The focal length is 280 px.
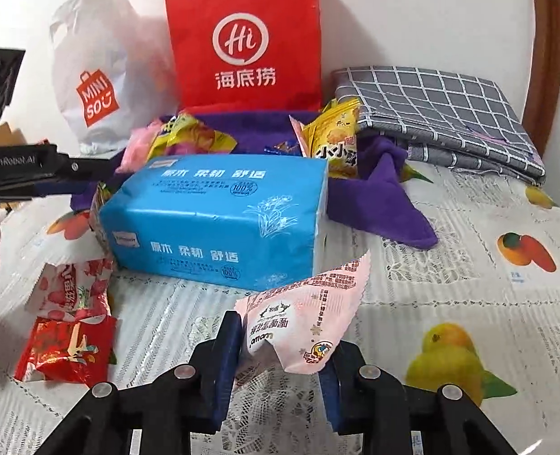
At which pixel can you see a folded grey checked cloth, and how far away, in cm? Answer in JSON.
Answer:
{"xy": [443, 113], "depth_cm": 35.0}

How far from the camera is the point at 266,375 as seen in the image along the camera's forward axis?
0.431 ft

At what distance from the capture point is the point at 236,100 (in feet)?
1.319

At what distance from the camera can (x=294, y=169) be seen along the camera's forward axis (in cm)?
18.3

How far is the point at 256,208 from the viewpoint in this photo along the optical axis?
152mm

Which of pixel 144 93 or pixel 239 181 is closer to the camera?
pixel 239 181

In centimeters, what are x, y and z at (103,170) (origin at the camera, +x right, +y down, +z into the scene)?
(-13.6, -4.7, 18.2)

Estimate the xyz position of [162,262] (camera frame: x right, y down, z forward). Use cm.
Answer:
(-8.2, 2.4, 18.2)

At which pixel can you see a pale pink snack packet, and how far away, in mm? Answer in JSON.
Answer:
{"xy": [303, 316], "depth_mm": 92}

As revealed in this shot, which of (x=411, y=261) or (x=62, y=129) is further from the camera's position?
(x=62, y=129)

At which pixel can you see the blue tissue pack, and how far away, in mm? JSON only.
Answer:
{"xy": [218, 217], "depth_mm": 151}

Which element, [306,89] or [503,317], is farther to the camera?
[306,89]

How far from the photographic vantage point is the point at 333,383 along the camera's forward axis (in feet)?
0.244

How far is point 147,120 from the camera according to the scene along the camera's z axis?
1.373 ft

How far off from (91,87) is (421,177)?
53.7 centimetres

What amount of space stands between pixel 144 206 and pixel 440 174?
32.1 cm

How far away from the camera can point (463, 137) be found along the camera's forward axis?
293 millimetres

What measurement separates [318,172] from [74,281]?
191 mm

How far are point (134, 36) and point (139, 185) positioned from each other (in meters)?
0.362

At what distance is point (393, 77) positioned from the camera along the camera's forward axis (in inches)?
15.98
